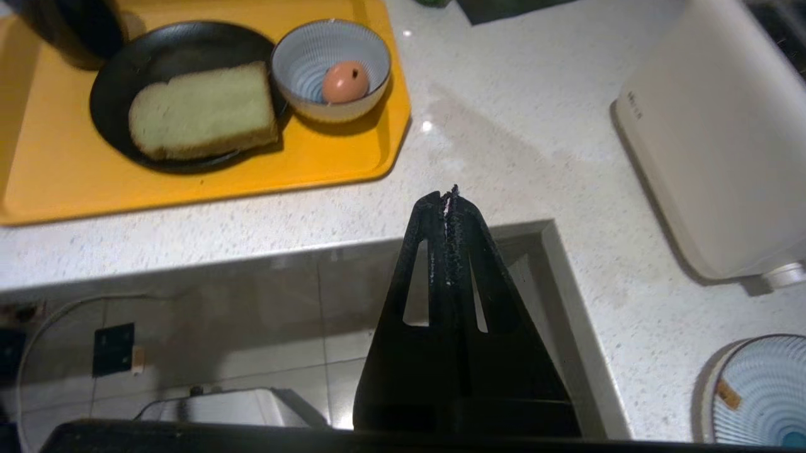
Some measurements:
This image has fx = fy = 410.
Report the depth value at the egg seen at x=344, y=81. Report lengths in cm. 40.7 centimeters.
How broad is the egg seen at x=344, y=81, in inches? 1.8 inches.
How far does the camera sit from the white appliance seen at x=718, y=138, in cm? 33.4 centimeters.
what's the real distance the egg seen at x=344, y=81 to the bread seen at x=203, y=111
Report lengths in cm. 14.1 centimeters.
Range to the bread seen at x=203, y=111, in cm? 39.8 centimeters.
